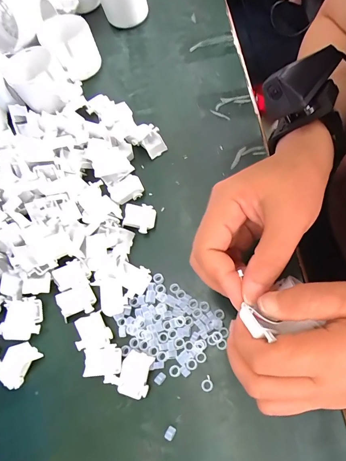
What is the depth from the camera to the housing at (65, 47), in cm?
36.7
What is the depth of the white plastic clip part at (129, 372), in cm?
24.7
